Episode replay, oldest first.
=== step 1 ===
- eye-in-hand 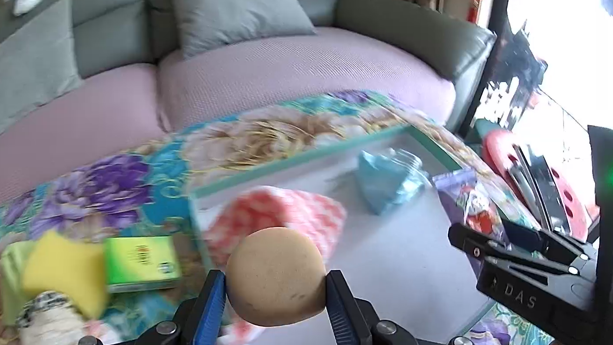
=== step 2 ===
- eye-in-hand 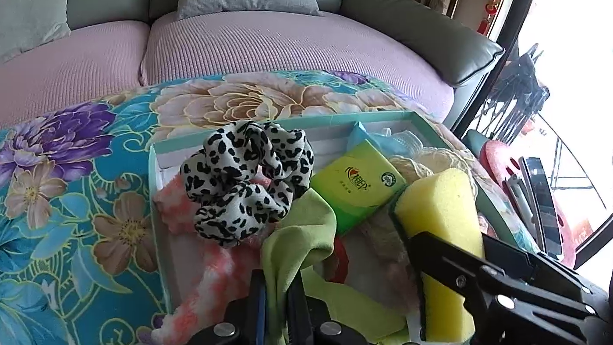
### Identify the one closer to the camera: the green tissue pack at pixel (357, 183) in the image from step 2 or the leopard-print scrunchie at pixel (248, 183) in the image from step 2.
leopard-print scrunchie

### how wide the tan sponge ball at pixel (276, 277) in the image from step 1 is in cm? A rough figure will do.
5

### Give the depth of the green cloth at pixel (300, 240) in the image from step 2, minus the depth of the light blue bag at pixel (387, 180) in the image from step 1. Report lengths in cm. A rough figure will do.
-12

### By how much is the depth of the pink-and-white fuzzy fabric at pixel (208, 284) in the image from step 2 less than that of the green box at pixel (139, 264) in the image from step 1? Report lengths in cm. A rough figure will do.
7

